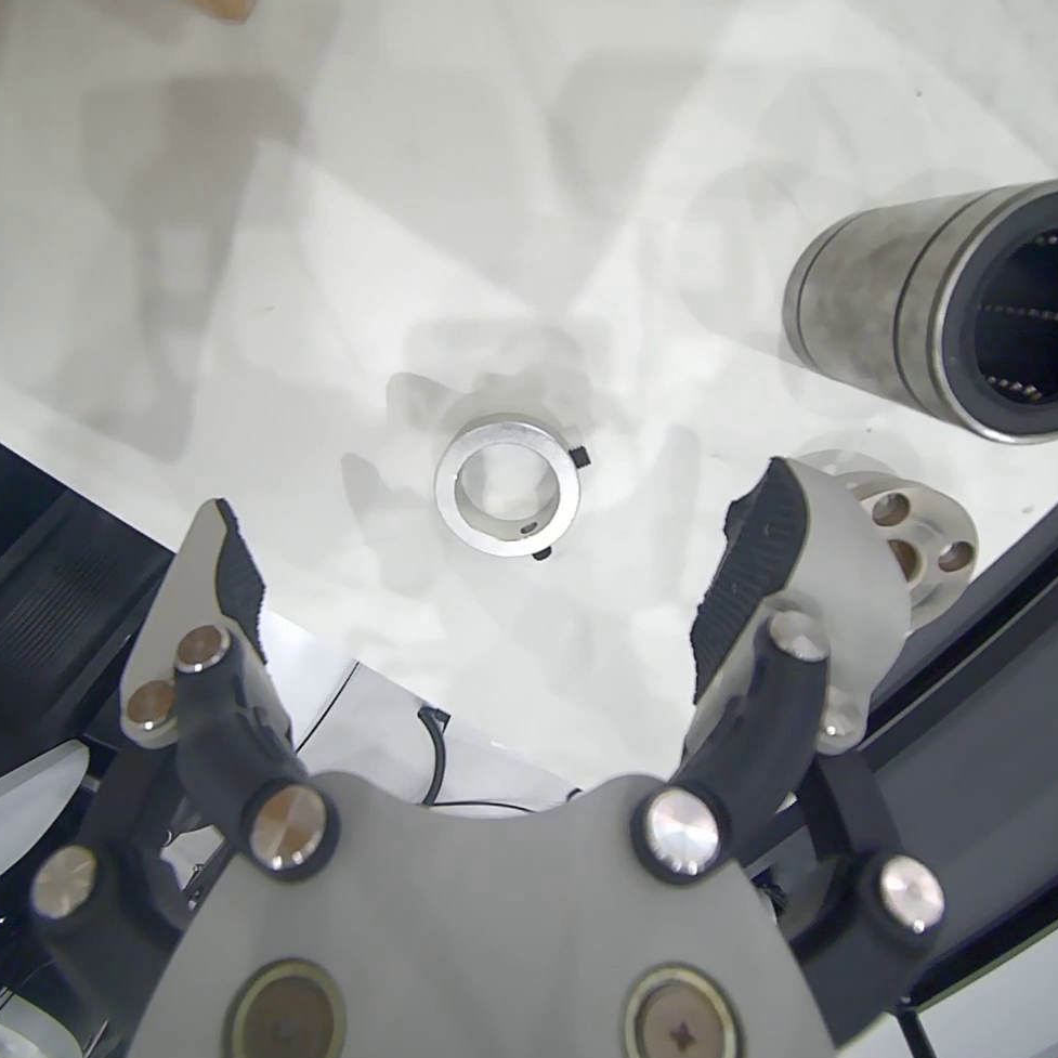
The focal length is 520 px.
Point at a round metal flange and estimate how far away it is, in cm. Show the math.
Pixel: (531, 535)
Edge pixels: (435, 485), (579, 485)
Apparent size = 579 - 435 = 144 px
True size: about 5.0 cm
Depth = focal length * true size / apparent size = 520 * 5.0 / 144 = 18.1 cm
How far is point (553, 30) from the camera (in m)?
0.138
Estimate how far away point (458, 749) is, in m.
1.011
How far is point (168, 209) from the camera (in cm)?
16.5
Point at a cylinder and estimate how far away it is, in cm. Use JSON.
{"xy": [1013, 313], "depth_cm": 11.6}
